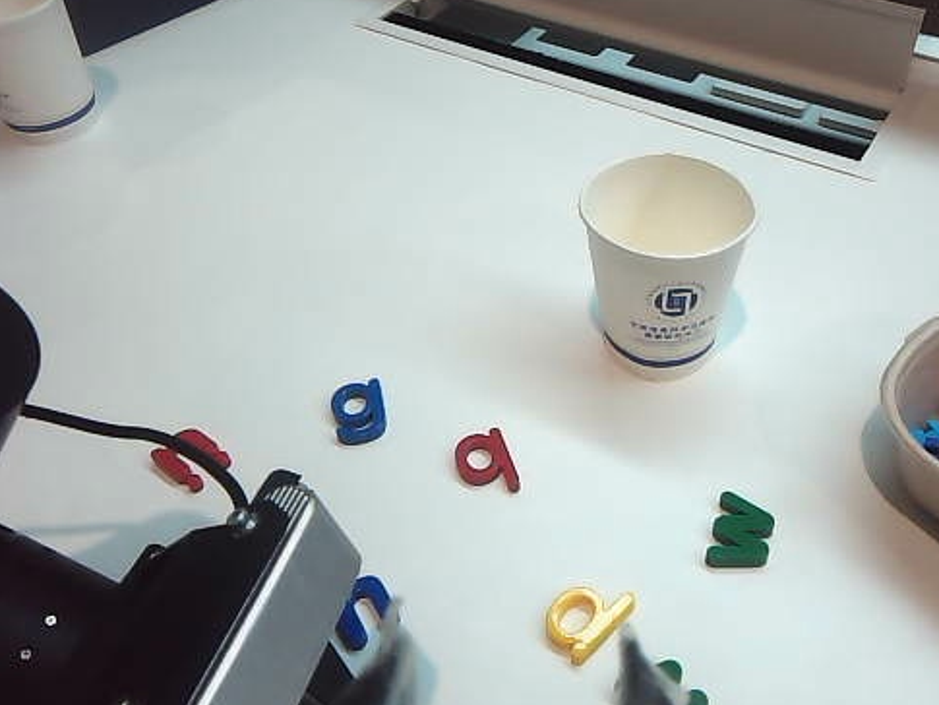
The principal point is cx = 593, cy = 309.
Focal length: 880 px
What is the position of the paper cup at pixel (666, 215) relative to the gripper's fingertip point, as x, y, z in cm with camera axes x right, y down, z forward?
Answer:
4.3, -8.1, 31.4
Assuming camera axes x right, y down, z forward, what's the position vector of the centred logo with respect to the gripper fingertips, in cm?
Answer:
4.3, -4.0, 27.3
